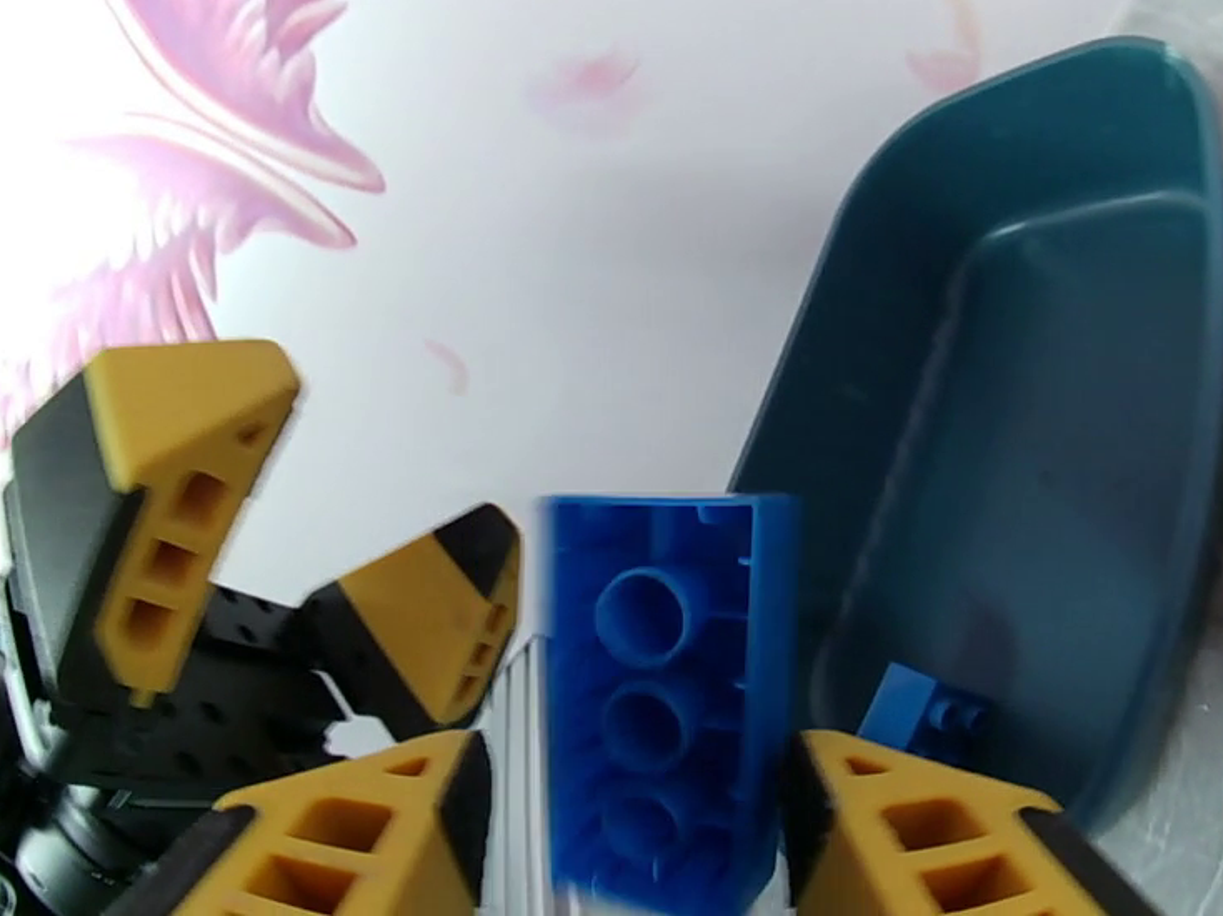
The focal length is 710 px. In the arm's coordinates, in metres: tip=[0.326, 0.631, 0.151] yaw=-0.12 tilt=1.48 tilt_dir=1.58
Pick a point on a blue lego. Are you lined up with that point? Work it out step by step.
Blue lego: pixel (662, 685)
Going straight down, the gripper lands at: (644, 762)
Error right in the picture ≈ 0.011 m
Error up in the picture ≈ 0.005 m
Picture right, in the arm's axes = (cos(yaw), sin(yaw)) = (cos(-0.12), sin(-0.12)) = (0.993, -0.120)
Picture up, in the arm's axes = (-sin(yaw), cos(yaw)) = (0.120, 0.993)
Move = error right × picture right + error up × picture up = 0.011 × (0.993, -0.120) + 0.005 × (0.120, 0.993) = (0.012, 0.004) m
Target = tip + move = (0.326, 0.631) + (0.012, 0.004) = (0.338, 0.635) m
Distance to move = √(0.012² + 0.004²) = 0.013 m
Lined up (within 0.02 m)? 0.013 < 0.02, so yes
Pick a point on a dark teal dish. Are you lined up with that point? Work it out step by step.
Dark teal dish: pixel (1028, 403)
Going straight down, the gripper lands at: (644, 762)
Error right in the picture ≈ 0.057 m
Error up in the picture ≈ 0.128 m
Picture right, in the arm's axes = (cos(yaw), sin(yaw)) = (cos(-0.12), sin(-0.12)) = (0.993, -0.120)
Picture up, in the arm's axes = (-sin(yaw), cos(yaw)) = (0.120, 0.993)
Move = error right × picture right + error up × picture up = 0.057 × (0.993, -0.120) + 0.128 × (0.120, 0.993) = (0.072, 0.120) m
Target = tip + move = (0.326, 0.631) + (0.072, 0.120) = (0.398, 0.751) m
Distance to move = √(0.072² + 0.120²) = 0.140 m
Lined up (within 0.02 m)? 0.140 ≥ 0.02, so no
